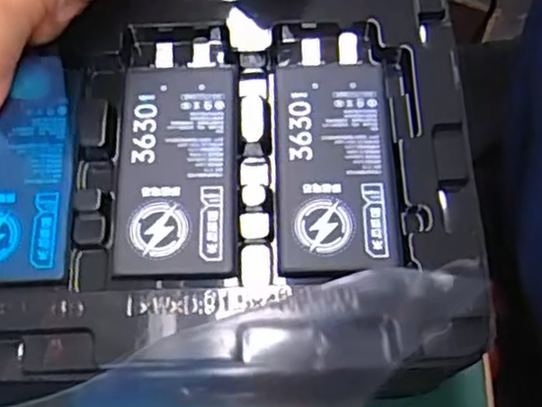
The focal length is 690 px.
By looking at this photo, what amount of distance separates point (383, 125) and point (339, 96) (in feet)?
0.07

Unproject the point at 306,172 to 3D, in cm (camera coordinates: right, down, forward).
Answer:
(1.3, -1.2, 25.7)

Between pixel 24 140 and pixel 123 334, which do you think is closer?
pixel 123 334

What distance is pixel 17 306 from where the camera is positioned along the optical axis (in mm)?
236

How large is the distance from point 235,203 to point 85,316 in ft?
0.21

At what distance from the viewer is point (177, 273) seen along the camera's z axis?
0.802 feet

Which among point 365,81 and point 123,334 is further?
point 365,81

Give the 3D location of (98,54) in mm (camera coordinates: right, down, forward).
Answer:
(-69, -59, 279)

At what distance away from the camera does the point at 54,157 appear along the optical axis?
0.26 meters

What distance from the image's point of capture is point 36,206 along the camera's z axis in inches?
10.00

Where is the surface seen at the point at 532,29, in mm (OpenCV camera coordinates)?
(132, -88, 343)

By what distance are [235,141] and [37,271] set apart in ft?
0.28

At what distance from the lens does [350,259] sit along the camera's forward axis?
0.24 m

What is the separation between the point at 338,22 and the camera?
0.912ft

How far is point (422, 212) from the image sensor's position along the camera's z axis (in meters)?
0.24

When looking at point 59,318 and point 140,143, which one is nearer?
point 59,318

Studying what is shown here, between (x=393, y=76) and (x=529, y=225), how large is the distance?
116 mm

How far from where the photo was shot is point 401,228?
24.6cm

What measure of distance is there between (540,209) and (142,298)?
188 millimetres

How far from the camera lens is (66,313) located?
9.24 inches

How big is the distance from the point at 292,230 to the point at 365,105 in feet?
0.19
